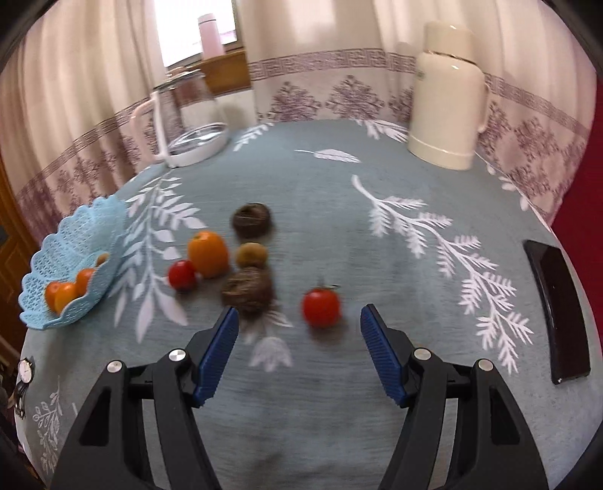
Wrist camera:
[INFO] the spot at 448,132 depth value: 10 inches.
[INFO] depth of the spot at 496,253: 7 inches.
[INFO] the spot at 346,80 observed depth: 17 inches.
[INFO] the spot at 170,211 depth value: 11 inches.
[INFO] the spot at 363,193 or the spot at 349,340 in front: The spot at 349,340.
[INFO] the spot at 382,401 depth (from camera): 4 inches.
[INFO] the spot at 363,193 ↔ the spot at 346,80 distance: 15 inches.
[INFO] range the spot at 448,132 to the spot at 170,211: 16 inches.
